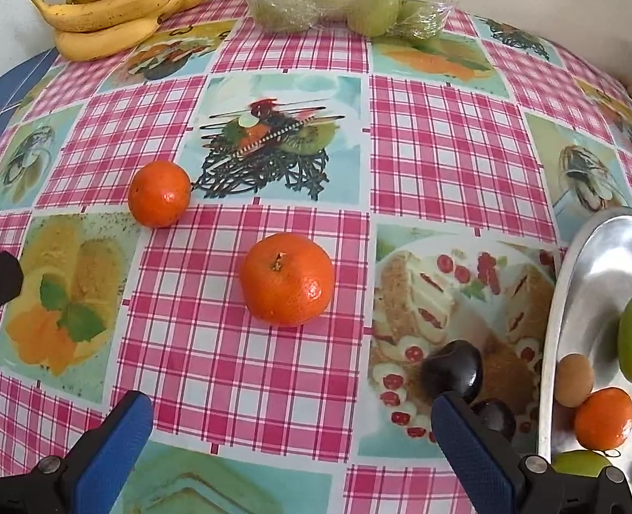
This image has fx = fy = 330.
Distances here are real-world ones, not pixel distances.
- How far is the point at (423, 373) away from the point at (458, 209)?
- approx 10 centimetres
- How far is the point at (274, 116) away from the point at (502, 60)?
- approx 24 centimetres
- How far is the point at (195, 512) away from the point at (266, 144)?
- approx 21 centimetres
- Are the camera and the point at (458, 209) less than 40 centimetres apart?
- Yes
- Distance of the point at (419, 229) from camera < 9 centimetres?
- No
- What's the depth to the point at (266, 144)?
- About 20 centimetres from the camera.
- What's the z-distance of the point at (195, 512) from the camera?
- Close to 11 centimetres.
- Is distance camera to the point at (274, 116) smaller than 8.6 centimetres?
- No
